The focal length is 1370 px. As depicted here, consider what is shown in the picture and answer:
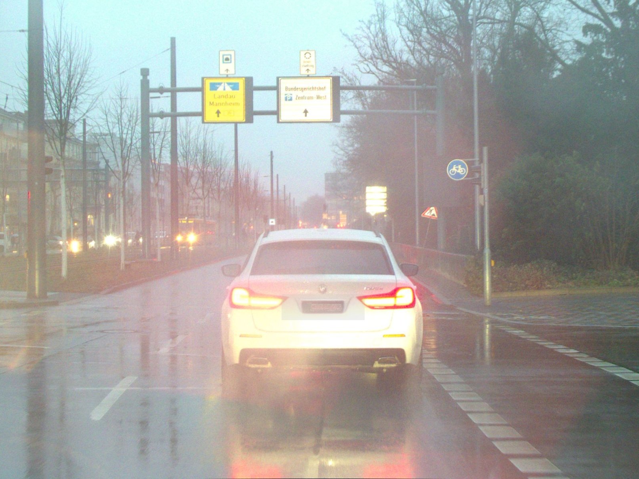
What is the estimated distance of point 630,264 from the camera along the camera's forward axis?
3437cm

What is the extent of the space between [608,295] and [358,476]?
22086mm

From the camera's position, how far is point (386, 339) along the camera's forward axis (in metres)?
11.4

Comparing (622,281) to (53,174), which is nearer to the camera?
(53,174)

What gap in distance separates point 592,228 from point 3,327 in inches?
631

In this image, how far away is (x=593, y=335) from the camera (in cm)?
3510

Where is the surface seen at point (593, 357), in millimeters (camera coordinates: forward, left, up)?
(35023, -7014, -2987)

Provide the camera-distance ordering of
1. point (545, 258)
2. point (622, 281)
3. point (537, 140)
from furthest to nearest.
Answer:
point (537, 140), point (545, 258), point (622, 281)

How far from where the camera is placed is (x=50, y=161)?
26412 millimetres

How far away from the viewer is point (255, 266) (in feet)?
37.9

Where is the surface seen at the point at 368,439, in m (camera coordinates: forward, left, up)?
(11.31, -0.40, -1.64)

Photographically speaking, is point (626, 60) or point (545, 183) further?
point (626, 60)

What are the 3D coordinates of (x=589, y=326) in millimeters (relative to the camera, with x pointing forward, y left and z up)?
(35002, -6902, -2205)

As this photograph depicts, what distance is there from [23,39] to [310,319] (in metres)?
16.3

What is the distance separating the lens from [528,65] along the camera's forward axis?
41114 mm

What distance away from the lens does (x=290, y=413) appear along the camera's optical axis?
1132 cm

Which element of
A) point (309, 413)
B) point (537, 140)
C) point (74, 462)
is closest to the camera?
point (309, 413)

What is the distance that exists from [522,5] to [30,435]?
27741mm

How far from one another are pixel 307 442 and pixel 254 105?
40049 mm

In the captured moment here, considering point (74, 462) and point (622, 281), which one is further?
point (622, 281)

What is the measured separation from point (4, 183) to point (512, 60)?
2027 cm

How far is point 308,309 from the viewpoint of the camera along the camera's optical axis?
11386 millimetres

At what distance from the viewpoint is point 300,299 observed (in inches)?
447
